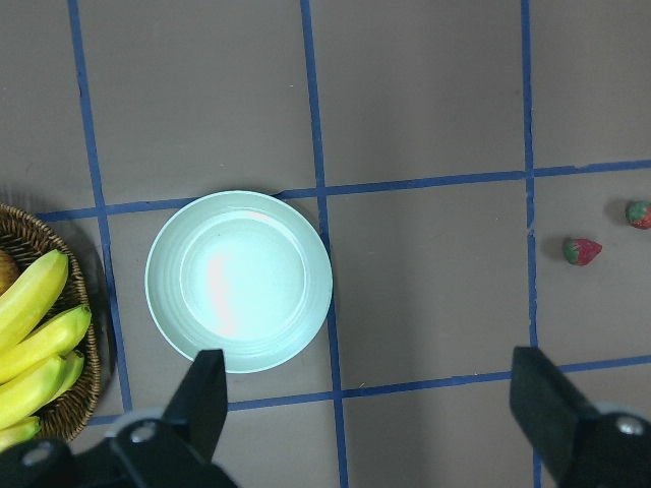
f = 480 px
Quick sanity check: is the plate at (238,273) closer than 17 cm to the end effector tips? Yes or no? Answer: no
